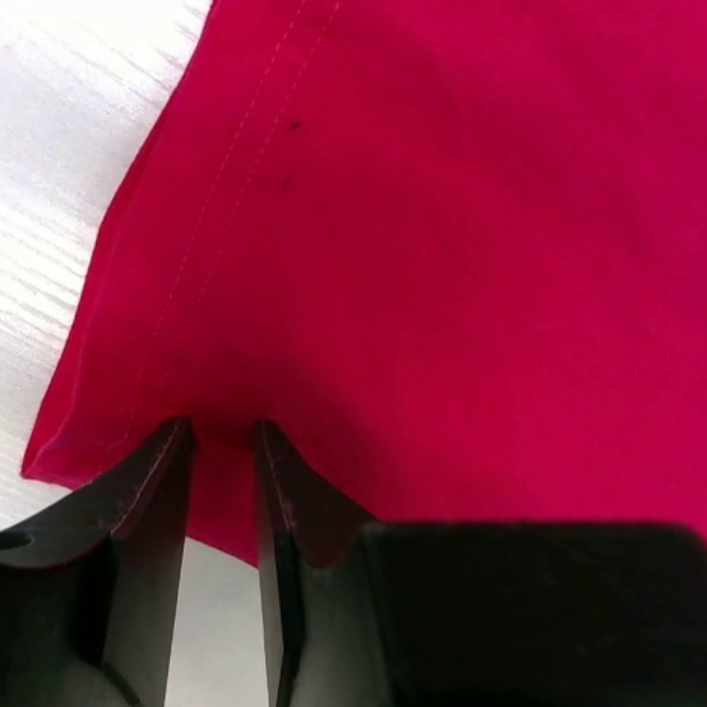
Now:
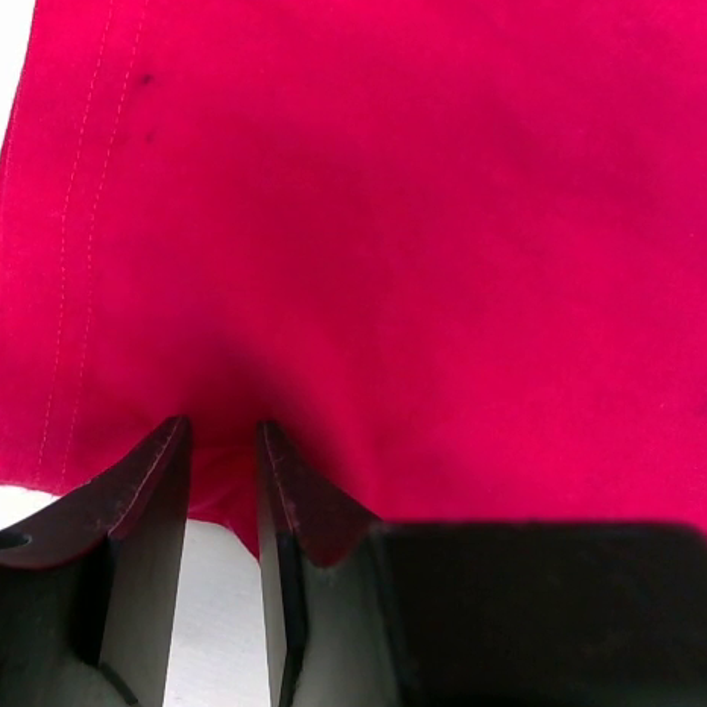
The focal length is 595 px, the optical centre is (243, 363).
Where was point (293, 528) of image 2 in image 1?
on the gripper
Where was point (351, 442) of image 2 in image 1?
[422, 496]
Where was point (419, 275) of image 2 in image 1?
[513, 346]
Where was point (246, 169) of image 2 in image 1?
[366, 227]
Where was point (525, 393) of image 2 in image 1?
[594, 466]
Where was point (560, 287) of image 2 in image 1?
[644, 371]
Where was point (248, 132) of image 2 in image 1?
[374, 192]
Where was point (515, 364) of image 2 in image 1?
[588, 439]
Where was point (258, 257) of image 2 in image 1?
[364, 312]
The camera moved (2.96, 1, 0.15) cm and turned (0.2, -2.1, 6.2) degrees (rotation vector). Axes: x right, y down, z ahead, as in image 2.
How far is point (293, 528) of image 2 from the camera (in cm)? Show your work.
Same point in image 1: it moves with the camera, so can't triangulate
Depth ≈ 8.2 cm
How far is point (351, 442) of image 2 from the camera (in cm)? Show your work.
Same point in image 1: (422, 496)
Lens distortion: small
With the camera's turn undone = (422, 496) rotated by (-0.2, 2.1, -6.2) degrees = (460, 478)
Disparity in x = 460 - 351 = 109 px
Pixels from centre = 460 - 243 = 217 px
Depth = (focal length * move right - pixels from centre * move ahead) / disparity = (595 * 2.96 - 217 * 0.15) / 109 = (1761.2 - 32.55) / 109 = 1728.65 / 109 = 15.9 cm
